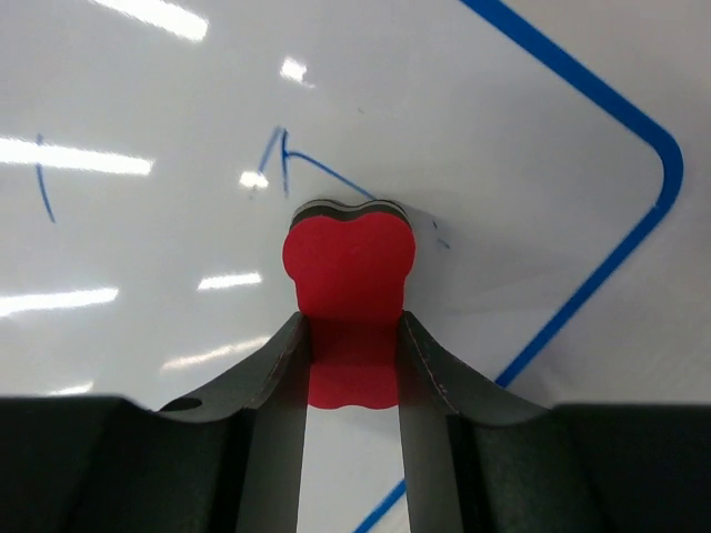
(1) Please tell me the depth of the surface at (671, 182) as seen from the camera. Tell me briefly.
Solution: I'd estimate 0.138 metres.
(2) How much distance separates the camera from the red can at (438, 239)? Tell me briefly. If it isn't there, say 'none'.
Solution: none
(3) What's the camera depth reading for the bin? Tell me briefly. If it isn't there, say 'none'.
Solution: none
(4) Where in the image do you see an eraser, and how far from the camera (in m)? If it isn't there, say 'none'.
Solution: (350, 261), 0.127 metres
